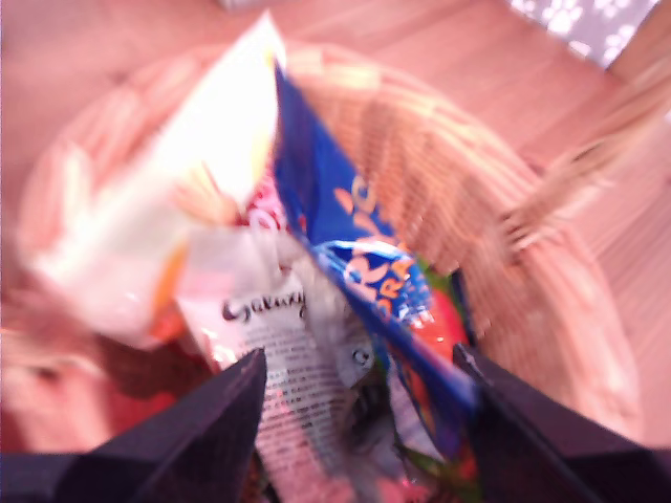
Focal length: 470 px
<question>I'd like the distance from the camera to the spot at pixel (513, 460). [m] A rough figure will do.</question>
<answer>About 0.09 metres</answer>
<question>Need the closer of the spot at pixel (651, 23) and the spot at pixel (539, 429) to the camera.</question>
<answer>The spot at pixel (539, 429)</answer>
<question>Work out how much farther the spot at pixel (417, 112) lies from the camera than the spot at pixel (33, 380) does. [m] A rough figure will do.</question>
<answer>About 0.07 metres</answer>
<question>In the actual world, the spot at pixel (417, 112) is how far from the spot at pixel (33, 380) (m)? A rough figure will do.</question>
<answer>About 0.15 metres</answer>
